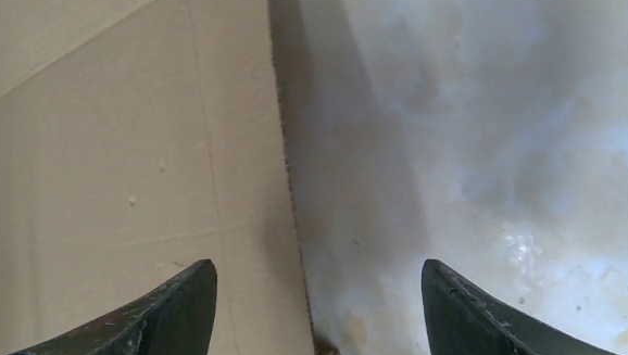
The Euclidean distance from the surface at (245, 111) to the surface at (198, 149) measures 32 millimetres.
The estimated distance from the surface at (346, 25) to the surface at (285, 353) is 119 millimetres.
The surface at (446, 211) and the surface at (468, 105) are 41 millimetres apart.
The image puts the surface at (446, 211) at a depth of 176 millimetres.
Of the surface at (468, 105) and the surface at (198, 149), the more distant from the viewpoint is the surface at (198, 149).
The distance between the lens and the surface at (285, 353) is 160 millimetres.
